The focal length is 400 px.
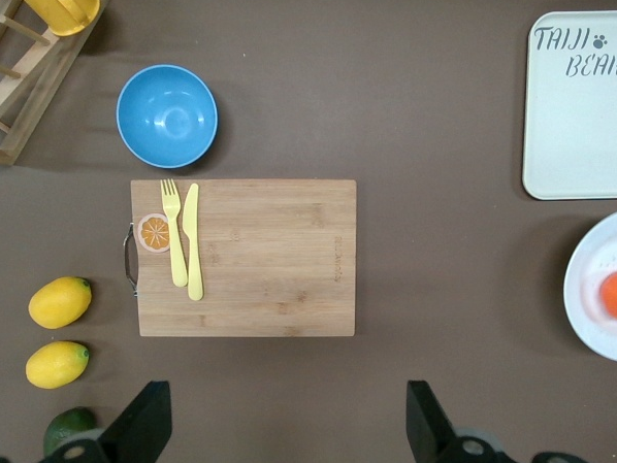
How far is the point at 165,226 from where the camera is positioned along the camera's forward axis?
58.6 centimetres

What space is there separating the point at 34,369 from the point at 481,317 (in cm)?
66.4

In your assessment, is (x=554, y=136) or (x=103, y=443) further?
(x=554, y=136)

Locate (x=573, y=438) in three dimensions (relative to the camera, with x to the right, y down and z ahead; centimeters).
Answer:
(43.5, 34.1, 63.8)

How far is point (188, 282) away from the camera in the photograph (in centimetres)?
59.7

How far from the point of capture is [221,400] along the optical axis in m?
0.630

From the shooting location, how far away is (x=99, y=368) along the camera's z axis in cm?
62.4

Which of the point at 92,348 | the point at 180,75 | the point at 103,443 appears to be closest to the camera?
the point at 103,443

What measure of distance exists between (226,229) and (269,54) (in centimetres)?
25.9

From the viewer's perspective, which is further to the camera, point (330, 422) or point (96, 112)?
point (330, 422)

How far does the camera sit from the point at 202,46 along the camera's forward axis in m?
0.571

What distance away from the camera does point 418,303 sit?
61.3 cm

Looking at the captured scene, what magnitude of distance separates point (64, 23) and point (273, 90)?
268 mm

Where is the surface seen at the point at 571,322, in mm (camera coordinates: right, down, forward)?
(398, 138, 592)

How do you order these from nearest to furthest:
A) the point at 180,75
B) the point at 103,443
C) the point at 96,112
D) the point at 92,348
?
the point at 103,443
the point at 180,75
the point at 96,112
the point at 92,348

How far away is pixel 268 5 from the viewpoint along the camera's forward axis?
0.565m

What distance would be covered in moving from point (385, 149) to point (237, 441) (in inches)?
20.33

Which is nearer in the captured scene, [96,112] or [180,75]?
[180,75]

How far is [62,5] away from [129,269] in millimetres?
348

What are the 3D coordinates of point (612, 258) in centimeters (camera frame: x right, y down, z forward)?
(45.9, 4.1, 59.0)

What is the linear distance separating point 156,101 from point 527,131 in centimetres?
53.8

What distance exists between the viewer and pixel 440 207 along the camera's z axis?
59.7 centimetres

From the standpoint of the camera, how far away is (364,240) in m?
0.603
